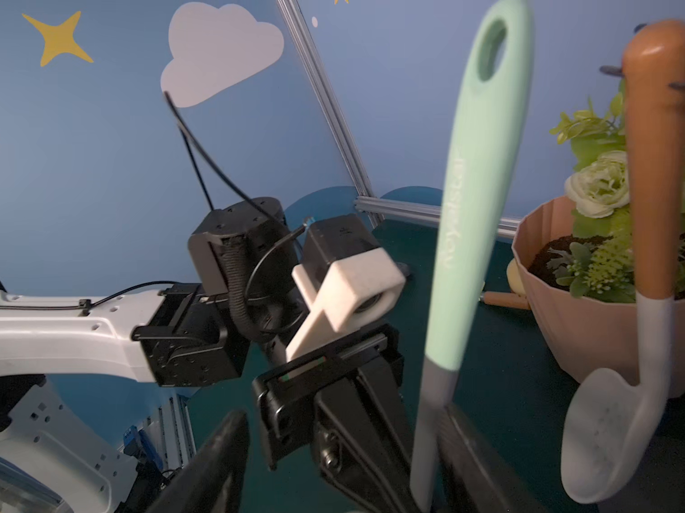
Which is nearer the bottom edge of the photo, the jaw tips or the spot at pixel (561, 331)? The jaw tips are closer to the bottom edge than the spot at pixel (561, 331).
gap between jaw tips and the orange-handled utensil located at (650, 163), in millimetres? It measures 178 mm.
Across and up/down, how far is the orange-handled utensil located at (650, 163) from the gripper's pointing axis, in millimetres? It's 147 mm right and 59 mm up in the gripper's frame.
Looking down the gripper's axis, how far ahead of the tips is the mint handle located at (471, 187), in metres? 0.008 m more.
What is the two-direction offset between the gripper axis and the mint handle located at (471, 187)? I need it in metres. In the gripper frame, pointing the fingers straight at the mint handle located at (471, 187) calls for a shift of 0.032 m right and 0.069 m up.
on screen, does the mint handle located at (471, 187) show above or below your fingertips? In the picture, the mint handle located at (471, 187) is above the fingertips.
